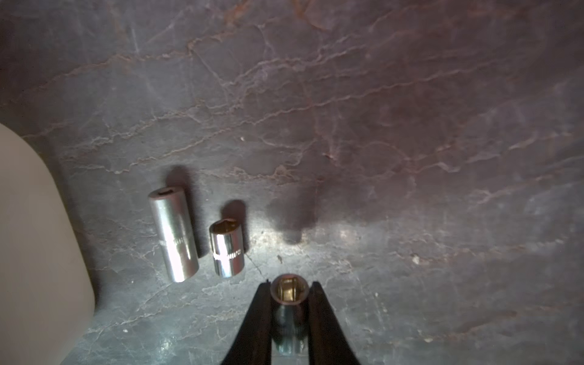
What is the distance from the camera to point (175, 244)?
109 mm

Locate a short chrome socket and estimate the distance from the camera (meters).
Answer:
(290, 292), 0.089 meters

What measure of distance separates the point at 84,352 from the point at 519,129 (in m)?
0.314

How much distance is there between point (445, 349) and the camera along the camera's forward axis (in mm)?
147

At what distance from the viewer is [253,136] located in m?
0.107

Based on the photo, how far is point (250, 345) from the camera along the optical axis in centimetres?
6.2

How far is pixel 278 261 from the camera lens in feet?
0.420

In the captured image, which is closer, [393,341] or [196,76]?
[196,76]

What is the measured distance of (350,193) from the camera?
11.5cm

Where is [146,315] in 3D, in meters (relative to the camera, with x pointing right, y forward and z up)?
(-0.099, 0.144, -0.089)

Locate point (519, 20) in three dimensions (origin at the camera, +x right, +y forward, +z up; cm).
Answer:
(10.3, 9.0, 6.6)

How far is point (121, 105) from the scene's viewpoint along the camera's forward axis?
10.4cm

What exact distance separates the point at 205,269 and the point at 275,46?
4.95 inches

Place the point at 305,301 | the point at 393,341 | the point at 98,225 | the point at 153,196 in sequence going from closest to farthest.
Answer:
the point at 305,301
the point at 153,196
the point at 98,225
the point at 393,341

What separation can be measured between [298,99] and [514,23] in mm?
100

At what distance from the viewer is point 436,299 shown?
0.440 ft

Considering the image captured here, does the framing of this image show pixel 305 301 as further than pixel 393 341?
No

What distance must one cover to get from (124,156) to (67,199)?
0.152ft
